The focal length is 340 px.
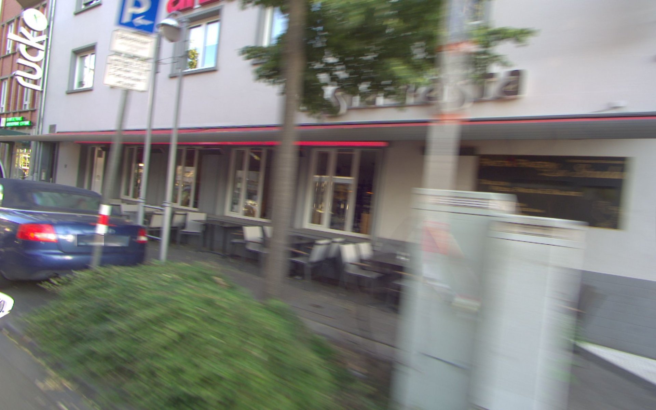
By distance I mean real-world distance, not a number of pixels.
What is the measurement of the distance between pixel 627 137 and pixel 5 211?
723 centimetres

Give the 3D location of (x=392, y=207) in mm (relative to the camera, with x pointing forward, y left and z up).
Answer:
(6407, -1197, 122)

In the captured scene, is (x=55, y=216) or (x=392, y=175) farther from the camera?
(x=392, y=175)

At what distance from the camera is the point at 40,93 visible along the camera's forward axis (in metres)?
14.5

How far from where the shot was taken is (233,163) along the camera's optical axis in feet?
29.3

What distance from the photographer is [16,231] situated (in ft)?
13.1

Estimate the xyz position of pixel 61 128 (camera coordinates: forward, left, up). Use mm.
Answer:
(13631, 10834, 3337)

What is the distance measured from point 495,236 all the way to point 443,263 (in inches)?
14.1

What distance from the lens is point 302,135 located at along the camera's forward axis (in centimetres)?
509

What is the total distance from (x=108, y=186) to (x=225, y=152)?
18.4 ft

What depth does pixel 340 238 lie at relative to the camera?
6.84 meters

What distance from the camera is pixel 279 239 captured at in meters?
3.37

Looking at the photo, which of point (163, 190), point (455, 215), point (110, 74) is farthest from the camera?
point (163, 190)

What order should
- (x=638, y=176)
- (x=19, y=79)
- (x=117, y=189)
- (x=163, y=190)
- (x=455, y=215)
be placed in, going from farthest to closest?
(x=19, y=79) → (x=117, y=189) → (x=163, y=190) → (x=638, y=176) → (x=455, y=215)

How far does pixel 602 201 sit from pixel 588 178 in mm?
363

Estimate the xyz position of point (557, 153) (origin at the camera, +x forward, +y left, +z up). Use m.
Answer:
(5.12, -3.46, 0.88)

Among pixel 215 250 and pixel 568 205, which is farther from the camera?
pixel 215 250

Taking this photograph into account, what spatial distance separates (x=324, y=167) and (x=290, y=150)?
984cm

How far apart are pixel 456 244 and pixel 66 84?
16983mm

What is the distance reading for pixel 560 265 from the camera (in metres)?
1.77

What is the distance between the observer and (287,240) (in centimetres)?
343

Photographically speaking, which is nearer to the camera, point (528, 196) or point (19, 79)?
point (528, 196)

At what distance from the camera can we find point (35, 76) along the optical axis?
1418cm
